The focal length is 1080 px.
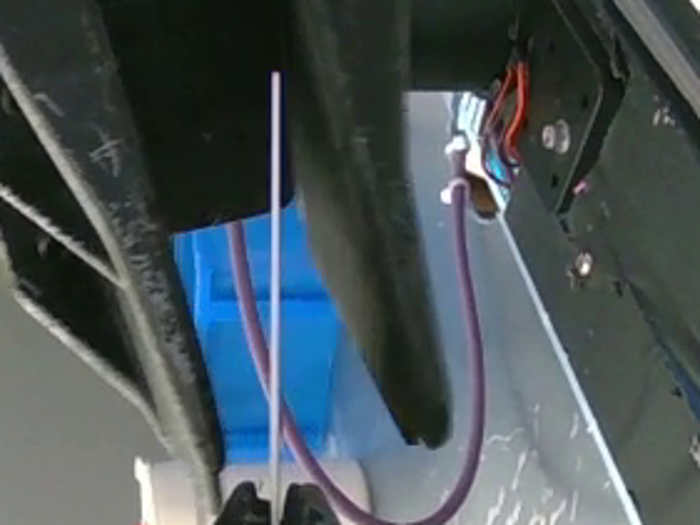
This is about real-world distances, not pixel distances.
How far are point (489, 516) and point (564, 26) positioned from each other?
0.252 metres

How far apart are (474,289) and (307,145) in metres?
0.393

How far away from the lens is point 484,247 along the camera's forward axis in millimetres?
559

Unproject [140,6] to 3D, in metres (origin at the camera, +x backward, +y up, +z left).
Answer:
(-0.187, 0.044, 0.036)

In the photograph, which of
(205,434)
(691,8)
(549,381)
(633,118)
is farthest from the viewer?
(549,381)

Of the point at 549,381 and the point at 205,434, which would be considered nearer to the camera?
the point at 205,434

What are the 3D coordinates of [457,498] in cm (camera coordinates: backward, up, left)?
(-53.1, -11.8, -5.3)

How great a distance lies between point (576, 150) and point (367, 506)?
0.405m

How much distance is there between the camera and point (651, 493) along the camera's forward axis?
0.406m

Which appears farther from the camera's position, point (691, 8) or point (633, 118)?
point (633, 118)

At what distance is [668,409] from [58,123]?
295 mm

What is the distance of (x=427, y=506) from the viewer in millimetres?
650

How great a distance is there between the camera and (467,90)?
525mm

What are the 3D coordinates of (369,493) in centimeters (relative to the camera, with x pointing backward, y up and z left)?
(-77.6, -16.9, -1.4)

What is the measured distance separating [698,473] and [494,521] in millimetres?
196

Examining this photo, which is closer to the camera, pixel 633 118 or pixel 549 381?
pixel 633 118

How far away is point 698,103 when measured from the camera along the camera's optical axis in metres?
0.383

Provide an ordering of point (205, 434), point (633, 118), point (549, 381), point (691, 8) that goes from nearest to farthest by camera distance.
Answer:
point (205, 434)
point (691, 8)
point (633, 118)
point (549, 381)

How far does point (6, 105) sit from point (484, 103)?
14.90 inches

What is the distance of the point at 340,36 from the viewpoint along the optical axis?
16.9 centimetres

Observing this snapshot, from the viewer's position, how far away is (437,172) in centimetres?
62.7

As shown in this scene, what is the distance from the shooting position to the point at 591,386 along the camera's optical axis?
449 mm

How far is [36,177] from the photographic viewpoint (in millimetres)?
190
